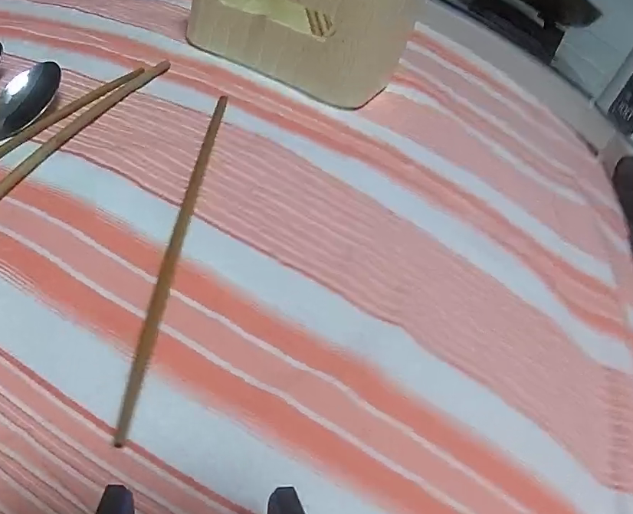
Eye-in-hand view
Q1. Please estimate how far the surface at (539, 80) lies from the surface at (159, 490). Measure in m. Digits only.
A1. 0.724

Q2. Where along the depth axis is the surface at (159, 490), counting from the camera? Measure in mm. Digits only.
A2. 129

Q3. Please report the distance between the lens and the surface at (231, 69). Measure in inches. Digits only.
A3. 13.7

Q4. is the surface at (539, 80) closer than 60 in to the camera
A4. yes

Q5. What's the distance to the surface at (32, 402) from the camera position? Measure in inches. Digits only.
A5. 5.2

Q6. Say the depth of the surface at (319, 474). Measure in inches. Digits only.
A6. 6.1

